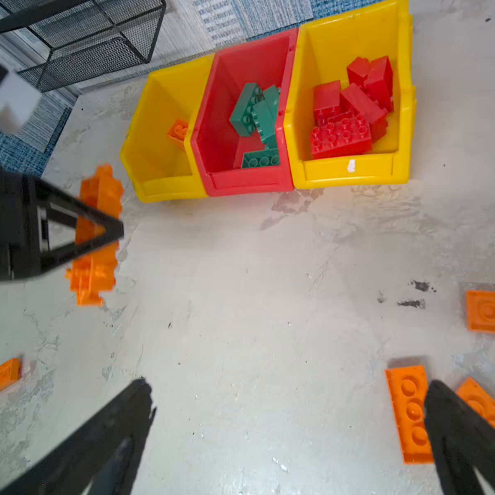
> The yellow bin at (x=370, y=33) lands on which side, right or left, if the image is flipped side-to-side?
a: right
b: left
b
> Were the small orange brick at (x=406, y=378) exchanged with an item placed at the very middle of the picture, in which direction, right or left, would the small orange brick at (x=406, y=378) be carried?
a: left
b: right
a
